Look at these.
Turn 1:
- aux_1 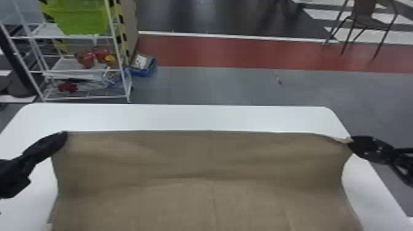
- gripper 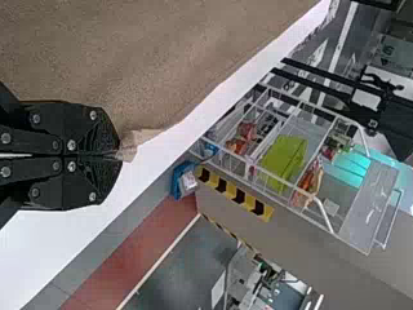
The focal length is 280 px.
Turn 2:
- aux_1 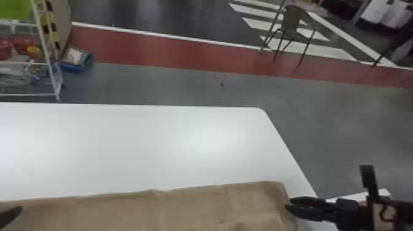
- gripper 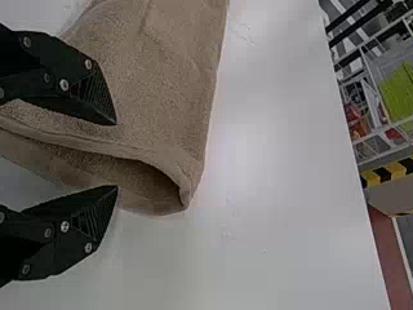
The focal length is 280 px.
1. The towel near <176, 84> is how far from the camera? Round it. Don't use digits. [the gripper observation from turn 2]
One foot.
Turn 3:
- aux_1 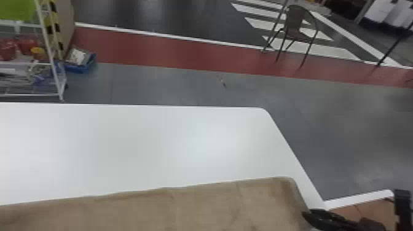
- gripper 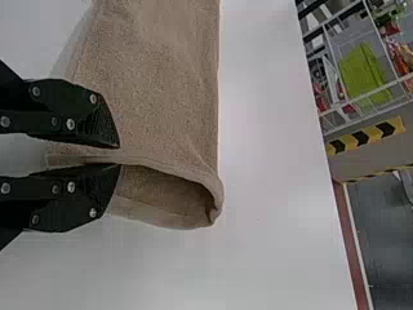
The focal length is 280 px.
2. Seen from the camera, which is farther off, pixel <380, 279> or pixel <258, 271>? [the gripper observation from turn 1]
Pixel <258, 271>.
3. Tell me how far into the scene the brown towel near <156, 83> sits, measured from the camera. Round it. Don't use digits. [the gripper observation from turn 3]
One foot.
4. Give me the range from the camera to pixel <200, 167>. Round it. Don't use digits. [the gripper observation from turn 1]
Eight feet.
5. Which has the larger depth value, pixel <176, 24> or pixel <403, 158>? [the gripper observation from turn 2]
Pixel <403, 158>.
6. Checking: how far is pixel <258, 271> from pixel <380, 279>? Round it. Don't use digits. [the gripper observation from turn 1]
Twenty-three feet.
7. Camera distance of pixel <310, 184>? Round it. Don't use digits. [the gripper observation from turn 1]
Five feet.
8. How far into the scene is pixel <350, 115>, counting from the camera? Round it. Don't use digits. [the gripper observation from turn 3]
Seven feet.
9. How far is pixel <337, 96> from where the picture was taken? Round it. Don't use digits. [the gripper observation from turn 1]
Eight feet.
